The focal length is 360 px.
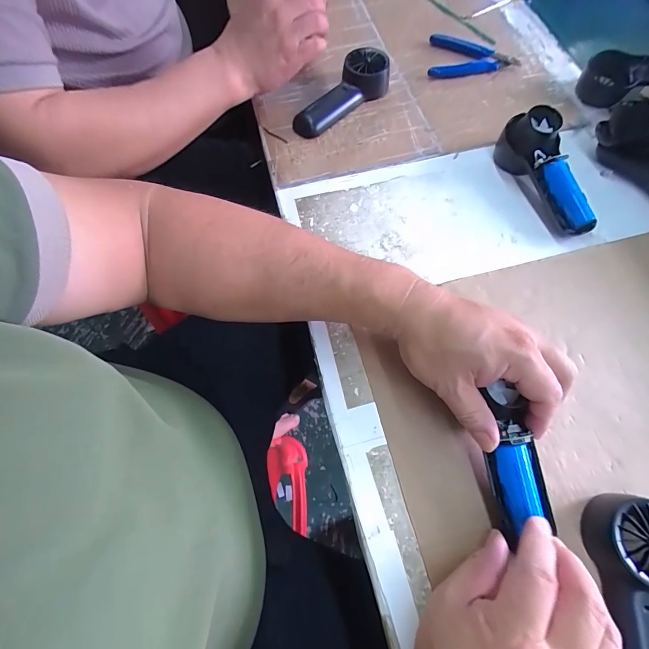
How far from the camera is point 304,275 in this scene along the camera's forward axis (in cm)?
27.8

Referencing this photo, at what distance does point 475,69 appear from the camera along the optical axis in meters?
0.48

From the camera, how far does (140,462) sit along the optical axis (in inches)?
9.10

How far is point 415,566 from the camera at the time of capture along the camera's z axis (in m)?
0.27

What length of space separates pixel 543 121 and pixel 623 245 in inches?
6.21

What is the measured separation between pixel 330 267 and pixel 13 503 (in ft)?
0.75

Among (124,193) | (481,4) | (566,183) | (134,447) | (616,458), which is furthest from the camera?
(481,4)

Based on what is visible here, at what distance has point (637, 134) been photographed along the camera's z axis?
1.298 feet

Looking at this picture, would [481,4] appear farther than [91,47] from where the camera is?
Yes

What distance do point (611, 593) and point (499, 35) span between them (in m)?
0.66

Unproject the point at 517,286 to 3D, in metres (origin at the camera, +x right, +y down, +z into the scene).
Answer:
(0.197, -0.039, 0.365)

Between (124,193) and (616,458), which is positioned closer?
(124,193)

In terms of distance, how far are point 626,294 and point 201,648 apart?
45.5 centimetres

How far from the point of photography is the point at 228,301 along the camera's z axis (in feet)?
0.94

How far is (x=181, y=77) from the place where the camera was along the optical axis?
40.0 cm

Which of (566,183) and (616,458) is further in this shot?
(566,183)

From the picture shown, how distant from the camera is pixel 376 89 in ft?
1.49

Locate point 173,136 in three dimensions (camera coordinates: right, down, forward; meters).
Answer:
(-0.170, -0.212, 0.404)

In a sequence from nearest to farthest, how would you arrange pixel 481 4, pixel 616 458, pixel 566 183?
pixel 616 458, pixel 566 183, pixel 481 4

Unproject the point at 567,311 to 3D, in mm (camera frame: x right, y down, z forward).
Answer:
(241, -13, 355)

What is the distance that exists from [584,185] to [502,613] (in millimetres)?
427

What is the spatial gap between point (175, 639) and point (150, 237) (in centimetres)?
25.3

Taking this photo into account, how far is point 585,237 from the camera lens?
1.245ft
